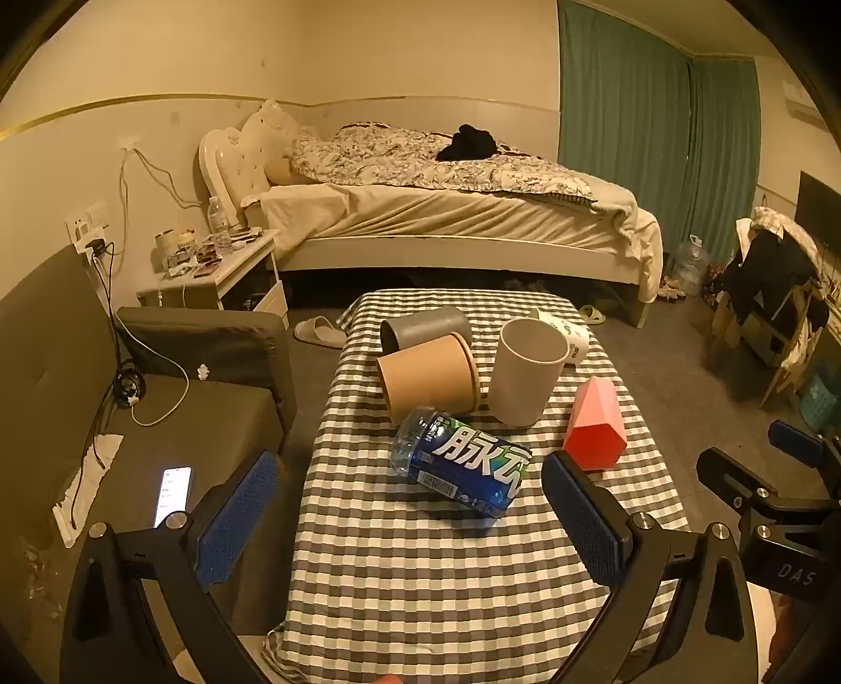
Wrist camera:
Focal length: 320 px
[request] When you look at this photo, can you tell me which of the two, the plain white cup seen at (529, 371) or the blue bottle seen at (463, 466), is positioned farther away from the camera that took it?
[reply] the plain white cup
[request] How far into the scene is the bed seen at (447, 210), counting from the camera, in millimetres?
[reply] ~1186 mm
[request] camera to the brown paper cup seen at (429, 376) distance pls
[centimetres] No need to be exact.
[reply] ~30 cm
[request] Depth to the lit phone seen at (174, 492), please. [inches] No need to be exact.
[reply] ~17 in
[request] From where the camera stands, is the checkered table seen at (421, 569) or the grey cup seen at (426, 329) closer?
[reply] the checkered table
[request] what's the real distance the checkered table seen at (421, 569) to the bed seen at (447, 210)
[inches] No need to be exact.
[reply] ~49 in
